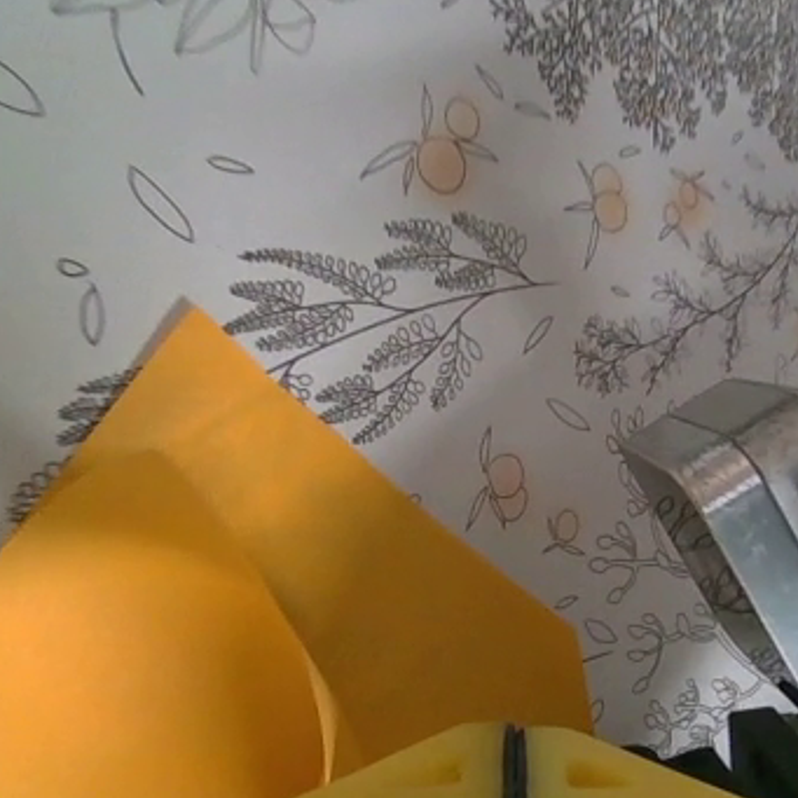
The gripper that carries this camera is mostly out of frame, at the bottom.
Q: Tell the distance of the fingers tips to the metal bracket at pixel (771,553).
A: About 4.4 centimeters.
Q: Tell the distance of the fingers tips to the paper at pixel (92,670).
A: About 6.6 centimeters.
